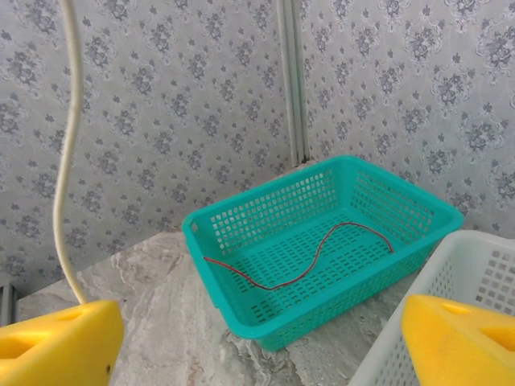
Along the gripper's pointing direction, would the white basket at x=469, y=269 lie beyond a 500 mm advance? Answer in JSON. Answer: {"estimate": false}
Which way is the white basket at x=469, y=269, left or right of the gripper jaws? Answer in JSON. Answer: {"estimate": "right"}
